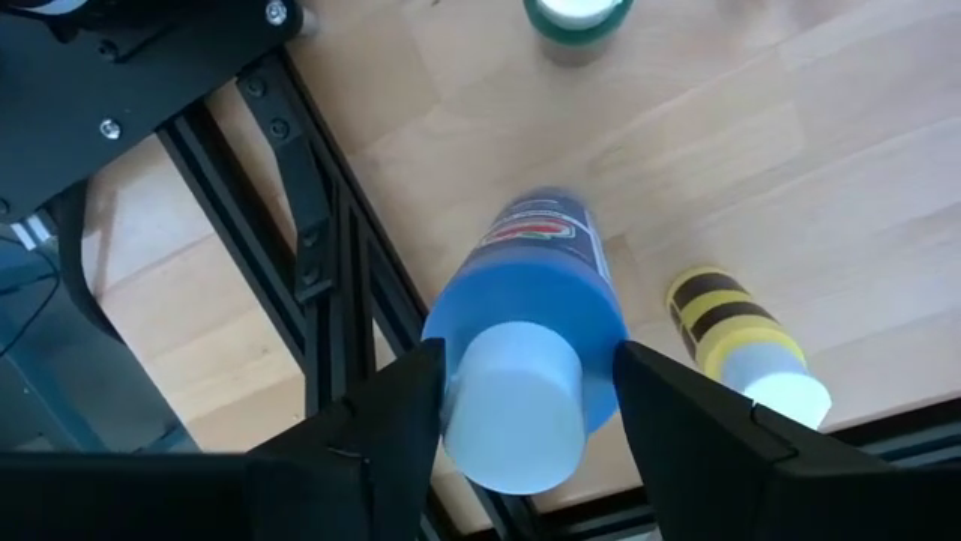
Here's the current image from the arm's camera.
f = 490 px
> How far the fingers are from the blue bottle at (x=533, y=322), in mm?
9 millimeters
